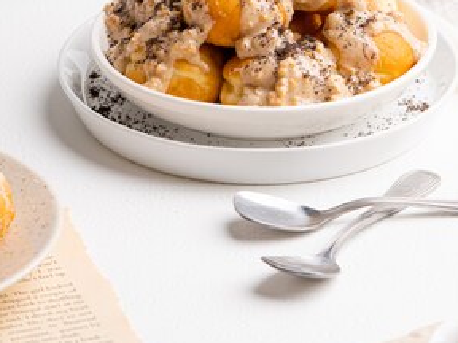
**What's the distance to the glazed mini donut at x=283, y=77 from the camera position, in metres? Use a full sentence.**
The camera sees the glazed mini donut at x=283, y=77 at a depth of 1.055 m.

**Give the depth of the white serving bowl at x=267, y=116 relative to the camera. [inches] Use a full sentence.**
The estimated depth of the white serving bowl at x=267, y=116 from the camera is 41.5 in.

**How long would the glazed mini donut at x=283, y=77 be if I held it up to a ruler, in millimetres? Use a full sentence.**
The span of the glazed mini donut at x=283, y=77 along its longest direction is 49 mm.

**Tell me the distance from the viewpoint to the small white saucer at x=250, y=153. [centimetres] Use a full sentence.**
Along the camera's viewing axis, the small white saucer at x=250, y=153 is 105.9 cm out.

